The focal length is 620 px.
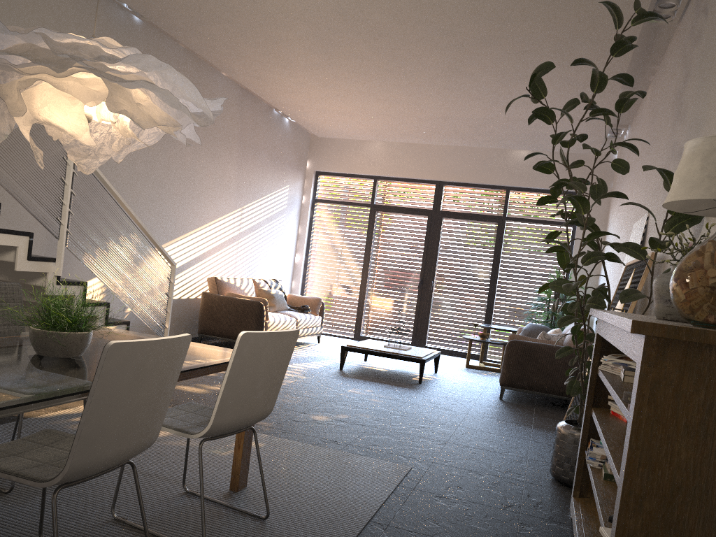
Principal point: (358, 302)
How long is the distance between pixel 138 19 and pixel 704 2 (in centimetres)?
523

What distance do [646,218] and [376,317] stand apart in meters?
6.16

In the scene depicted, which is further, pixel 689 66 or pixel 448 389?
pixel 448 389

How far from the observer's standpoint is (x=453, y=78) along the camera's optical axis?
22.1ft

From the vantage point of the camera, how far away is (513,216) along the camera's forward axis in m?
10.2

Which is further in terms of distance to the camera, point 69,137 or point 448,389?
point 448,389

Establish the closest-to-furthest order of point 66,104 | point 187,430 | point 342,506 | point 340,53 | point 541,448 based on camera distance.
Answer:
point 66,104 < point 187,430 < point 342,506 < point 541,448 < point 340,53

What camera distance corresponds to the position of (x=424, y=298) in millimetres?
10604

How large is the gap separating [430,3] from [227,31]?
226cm

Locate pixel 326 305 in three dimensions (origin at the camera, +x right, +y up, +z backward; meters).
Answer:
(-0.56, -0.06, -11.20)

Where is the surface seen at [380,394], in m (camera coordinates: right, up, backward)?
(0.22, -0.93, -6.32)

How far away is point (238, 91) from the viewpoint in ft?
27.9

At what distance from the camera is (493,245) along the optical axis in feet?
33.9

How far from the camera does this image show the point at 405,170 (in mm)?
10575

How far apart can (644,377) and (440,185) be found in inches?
354

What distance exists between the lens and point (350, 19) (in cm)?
549

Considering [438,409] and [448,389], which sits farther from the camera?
[448,389]

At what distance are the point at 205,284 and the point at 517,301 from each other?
505 centimetres

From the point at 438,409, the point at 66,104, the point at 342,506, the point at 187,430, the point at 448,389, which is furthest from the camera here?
the point at 448,389

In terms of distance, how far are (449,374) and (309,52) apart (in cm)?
437

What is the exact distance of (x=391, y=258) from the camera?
10.8m

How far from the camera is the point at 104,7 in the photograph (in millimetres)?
5967

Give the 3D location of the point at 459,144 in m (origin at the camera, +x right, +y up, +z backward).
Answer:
(1.61, 2.52, -9.85)
